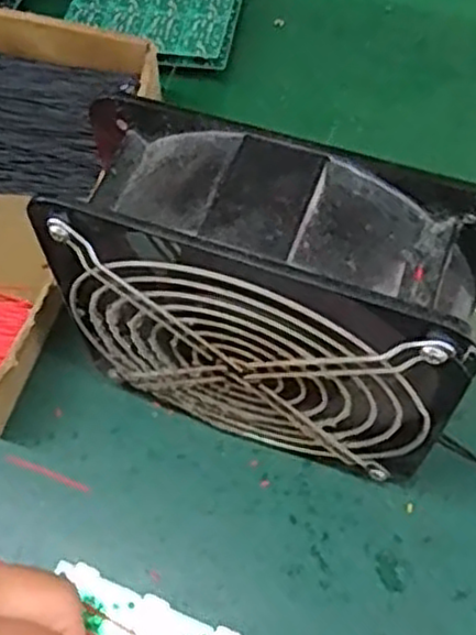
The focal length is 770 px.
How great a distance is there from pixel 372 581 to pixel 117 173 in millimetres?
198

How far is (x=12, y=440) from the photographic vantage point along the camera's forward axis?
362mm

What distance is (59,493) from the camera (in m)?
0.351

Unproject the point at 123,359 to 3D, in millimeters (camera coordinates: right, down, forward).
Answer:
(-49, 18, 330)

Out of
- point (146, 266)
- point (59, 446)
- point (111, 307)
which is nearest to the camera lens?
point (146, 266)

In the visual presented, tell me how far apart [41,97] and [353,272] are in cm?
27.3

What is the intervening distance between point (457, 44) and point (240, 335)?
0.322 m

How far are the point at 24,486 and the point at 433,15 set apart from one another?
1.282 feet

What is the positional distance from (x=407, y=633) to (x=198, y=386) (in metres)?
0.127

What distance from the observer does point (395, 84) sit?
0.474 meters

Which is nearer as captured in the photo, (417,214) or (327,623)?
(417,214)

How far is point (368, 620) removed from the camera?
0.326m

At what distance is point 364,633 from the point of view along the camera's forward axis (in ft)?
1.063

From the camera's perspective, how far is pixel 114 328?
1.000 feet

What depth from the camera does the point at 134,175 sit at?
26.9 cm

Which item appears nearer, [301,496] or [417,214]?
[417,214]

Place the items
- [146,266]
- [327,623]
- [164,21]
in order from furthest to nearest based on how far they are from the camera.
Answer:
1. [164,21]
2. [327,623]
3. [146,266]

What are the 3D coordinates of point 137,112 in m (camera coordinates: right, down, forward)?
(-0.035, -0.072, 0.264)

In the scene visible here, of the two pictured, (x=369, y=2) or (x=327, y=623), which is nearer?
(x=327, y=623)

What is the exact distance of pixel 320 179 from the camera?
9.51 inches

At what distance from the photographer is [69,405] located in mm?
368

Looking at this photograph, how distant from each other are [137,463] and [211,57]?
9.82 inches

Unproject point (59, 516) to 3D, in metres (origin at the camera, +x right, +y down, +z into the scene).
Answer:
(-0.080, 0.088, 0.346)
